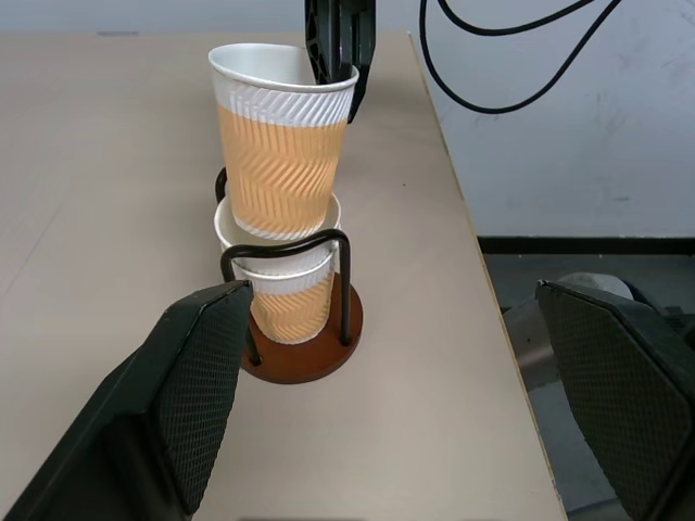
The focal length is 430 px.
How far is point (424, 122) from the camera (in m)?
0.487
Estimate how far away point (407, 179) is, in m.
0.427
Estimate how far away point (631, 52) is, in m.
0.844
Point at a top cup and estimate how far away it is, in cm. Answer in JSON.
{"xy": [283, 122], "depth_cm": 18.7}
